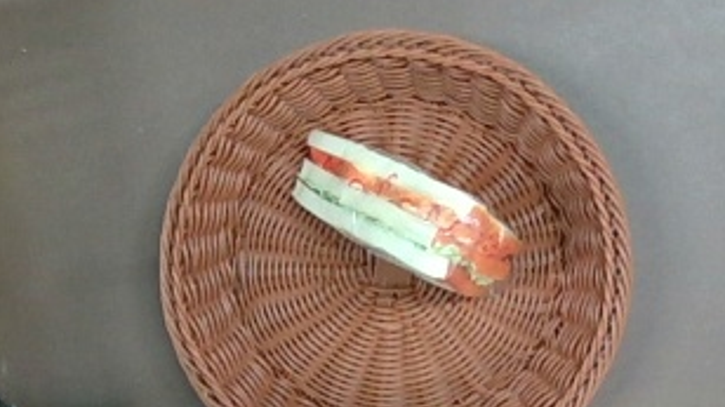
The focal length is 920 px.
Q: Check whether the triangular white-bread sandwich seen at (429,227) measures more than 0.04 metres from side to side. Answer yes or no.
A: yes
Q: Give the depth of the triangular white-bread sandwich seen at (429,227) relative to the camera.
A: 0.490 metres
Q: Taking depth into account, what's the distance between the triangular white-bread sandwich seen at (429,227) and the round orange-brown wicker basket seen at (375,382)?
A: 0.163 metres
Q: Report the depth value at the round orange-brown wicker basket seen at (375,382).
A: 0.616 metres
